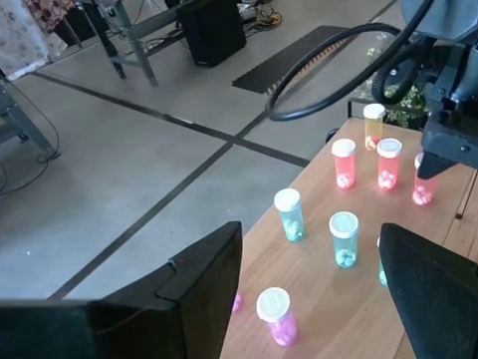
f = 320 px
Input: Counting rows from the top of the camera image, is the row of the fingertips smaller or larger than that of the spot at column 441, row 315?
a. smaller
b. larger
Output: a
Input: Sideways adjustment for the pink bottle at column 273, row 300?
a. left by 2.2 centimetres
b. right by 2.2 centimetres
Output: a
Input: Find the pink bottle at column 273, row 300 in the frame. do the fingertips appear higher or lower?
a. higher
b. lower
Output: a
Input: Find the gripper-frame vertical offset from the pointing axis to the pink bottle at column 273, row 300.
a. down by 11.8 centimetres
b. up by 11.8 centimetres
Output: a
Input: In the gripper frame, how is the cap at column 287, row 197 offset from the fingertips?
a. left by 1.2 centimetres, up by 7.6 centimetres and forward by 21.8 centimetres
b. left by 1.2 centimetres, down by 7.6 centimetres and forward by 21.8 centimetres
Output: b
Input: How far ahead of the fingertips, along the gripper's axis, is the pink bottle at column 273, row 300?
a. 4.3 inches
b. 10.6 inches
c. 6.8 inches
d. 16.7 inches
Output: a
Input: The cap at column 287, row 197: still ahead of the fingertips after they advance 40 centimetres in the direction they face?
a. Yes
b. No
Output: b
